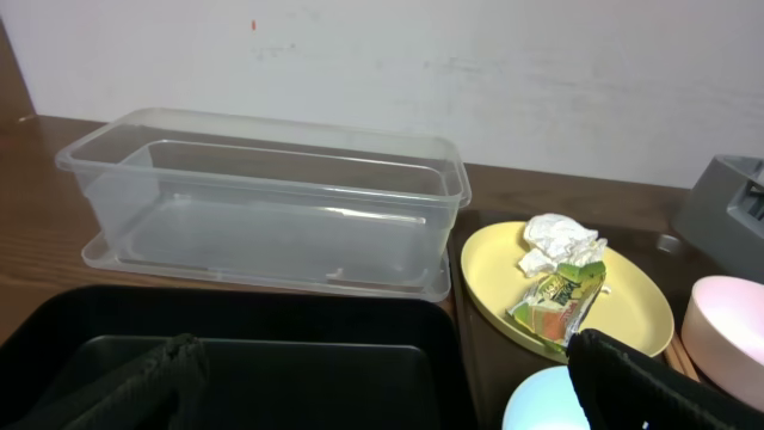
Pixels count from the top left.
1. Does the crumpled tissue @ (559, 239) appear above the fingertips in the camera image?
yes
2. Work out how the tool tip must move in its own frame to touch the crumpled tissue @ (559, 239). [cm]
17.7 centimeters right, 12.2 centimeters down, 27.2 centimeters forward
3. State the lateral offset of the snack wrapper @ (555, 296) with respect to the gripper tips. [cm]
15.3 centimeters right
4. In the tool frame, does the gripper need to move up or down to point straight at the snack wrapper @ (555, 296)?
down
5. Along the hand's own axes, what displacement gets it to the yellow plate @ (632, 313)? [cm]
22.8 centimeters right, 16.4 centimeters down, 20.8 centimeters forward
